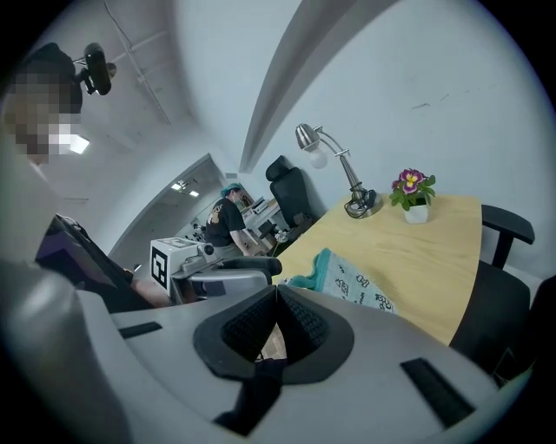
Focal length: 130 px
i need the depth for the spot at pixel 203,205
In cm, please. No need to be exact. Spell it out.
three hundred ninety-eight centimetres
i need the depth for the spot at pixel 194,159
In cm, please. No need to be exact. Spell it out.
two hundred one centimetres
i need the depth for the spot at pixel 229,165
In cm, please. No need to be exact. Spell it out.
two hundred nineteen centimetres
i need the depth for the spot at pixel 172,291
In cm, please. No need to be exact. Spell it out.
thirteen centimetres
i need the depth for the spot at pixel 201,206
In cm, please. No need to be exact. Spell it out.
three hundred ninety-seven centimetres
i need the depth for the spot at pixel 389,247
In cm, please. No need to be exact. Spell it out.
twenty-eight centimetres
Straight-line distance, the spot at pixel 229,165 to the spot at pixel 389,247 (cm)? No need to be exact. Spell it out.
two hundred forty-seven centimetres
Estimate the true distance between the spot at pixel 201,206 and the spot at pixel 203,205. In cm, please. No need to be exact. Spell it out.
eight centimetres
